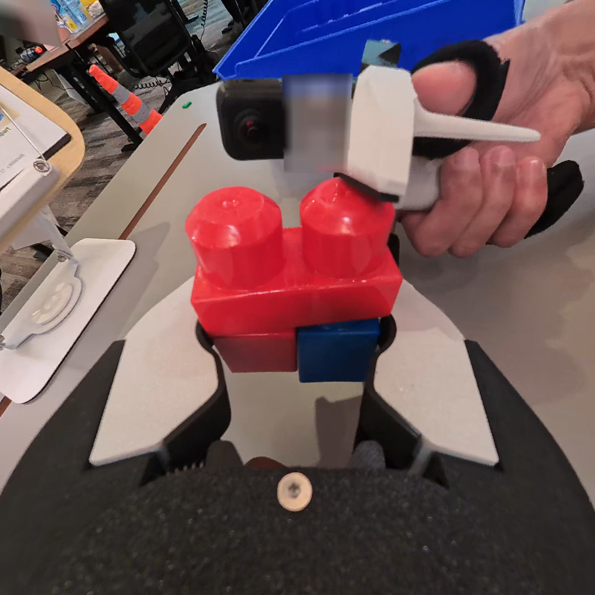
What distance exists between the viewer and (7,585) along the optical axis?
0.043 metres

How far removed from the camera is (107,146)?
3028mm

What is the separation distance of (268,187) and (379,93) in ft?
0.947

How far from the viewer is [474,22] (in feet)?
0.697

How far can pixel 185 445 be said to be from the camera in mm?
65

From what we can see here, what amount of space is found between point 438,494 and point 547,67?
198 millimetres

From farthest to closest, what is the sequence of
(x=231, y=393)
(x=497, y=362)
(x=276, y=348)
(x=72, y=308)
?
(x=72, y=308) → (x=231, y=393) → (x=497, y=362) → (x=276, y=348)

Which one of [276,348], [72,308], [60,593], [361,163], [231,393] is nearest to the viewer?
[60,593]

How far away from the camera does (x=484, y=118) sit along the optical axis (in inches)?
4.00

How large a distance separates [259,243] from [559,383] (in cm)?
18.7

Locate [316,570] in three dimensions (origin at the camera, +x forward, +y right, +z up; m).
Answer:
(0.041, 0.003, -0.039)

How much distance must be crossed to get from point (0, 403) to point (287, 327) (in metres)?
0.431

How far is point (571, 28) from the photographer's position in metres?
0.139

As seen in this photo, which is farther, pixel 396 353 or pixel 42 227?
pixel 42 227

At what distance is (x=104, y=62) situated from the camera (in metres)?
4.470

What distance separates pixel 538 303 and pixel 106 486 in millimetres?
231

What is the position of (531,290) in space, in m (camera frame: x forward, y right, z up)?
(0.184, 0.154, 0.004)

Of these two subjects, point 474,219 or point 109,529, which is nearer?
point 109,529

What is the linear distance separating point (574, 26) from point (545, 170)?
7.7cm

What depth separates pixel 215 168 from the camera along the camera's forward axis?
42.1 centimetres

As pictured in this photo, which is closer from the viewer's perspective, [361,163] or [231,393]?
[361,163]

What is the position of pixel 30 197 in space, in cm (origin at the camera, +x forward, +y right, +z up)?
(26.4, -24.9, 9.4)

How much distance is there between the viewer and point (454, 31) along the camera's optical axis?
0.221m
